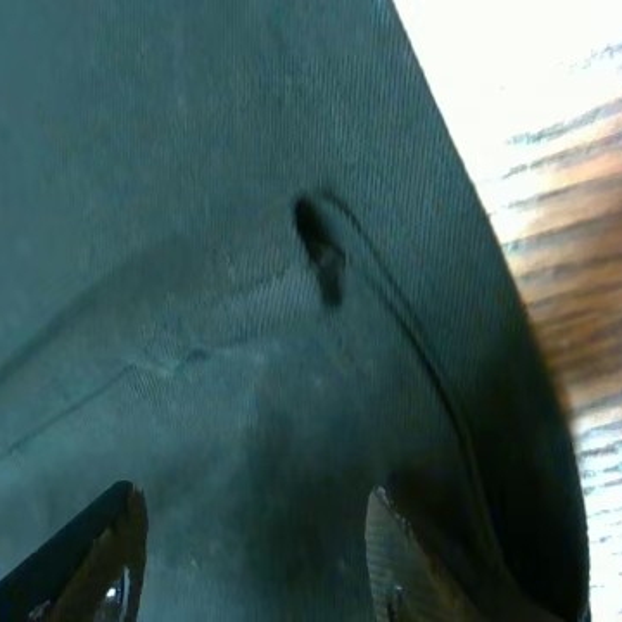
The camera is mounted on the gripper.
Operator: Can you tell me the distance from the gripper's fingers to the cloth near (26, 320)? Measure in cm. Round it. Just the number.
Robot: 10
